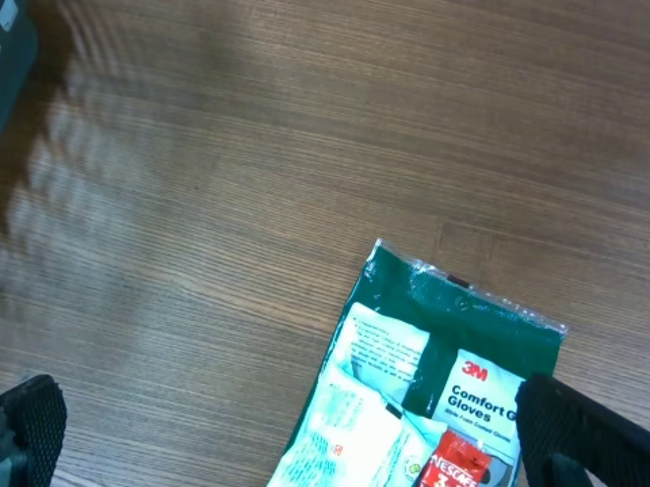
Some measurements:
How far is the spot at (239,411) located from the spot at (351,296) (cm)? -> 10.1 centimeters
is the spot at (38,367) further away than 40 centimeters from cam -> no
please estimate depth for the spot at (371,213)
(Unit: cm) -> 31.0 centimeters
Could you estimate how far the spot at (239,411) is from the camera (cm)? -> 26.9 centimeters
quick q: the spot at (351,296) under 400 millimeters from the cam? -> yes
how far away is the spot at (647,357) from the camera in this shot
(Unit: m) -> 0.306 meters
